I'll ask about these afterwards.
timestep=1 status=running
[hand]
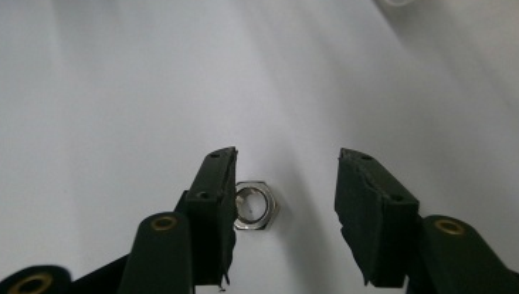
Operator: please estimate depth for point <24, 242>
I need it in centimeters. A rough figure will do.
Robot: around 15 cm
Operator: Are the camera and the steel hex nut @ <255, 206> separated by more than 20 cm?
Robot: no
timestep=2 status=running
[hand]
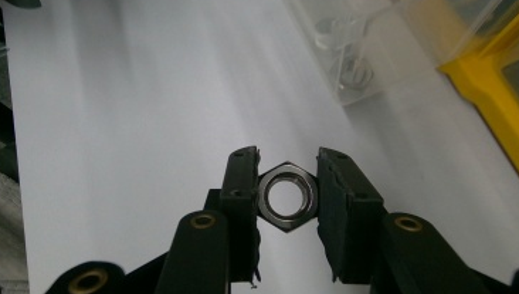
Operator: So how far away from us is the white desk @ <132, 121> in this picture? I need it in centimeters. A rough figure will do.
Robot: around 22 cm
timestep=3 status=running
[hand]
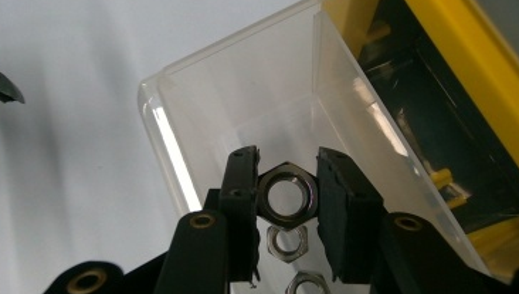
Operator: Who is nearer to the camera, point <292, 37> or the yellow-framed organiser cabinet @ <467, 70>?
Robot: the yellow-framed organiser cabinet @ <467, 70>
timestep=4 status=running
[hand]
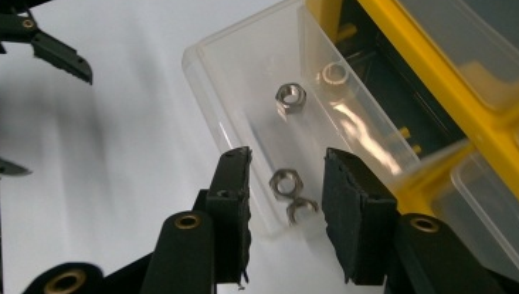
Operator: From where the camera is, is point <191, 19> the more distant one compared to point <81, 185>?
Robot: yes
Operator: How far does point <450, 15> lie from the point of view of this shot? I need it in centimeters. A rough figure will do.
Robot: around 12 cm
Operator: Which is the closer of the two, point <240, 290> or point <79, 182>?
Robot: point <240, 290>
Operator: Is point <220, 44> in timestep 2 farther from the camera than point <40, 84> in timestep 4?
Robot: no
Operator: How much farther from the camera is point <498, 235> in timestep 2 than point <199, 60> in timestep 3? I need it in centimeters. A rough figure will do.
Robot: 6 cm
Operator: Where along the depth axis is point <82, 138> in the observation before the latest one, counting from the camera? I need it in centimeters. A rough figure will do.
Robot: around 23 cm
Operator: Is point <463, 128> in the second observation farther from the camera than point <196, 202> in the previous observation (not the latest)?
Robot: yes
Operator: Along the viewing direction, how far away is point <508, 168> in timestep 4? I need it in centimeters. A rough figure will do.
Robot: around 12 cm
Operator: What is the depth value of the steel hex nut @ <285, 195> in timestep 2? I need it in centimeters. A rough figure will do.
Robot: around 19 cm
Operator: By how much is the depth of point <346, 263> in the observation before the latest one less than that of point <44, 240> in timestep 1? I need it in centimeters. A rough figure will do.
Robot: 7 cm
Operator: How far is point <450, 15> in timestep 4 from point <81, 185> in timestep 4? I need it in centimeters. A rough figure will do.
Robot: around 28 cm
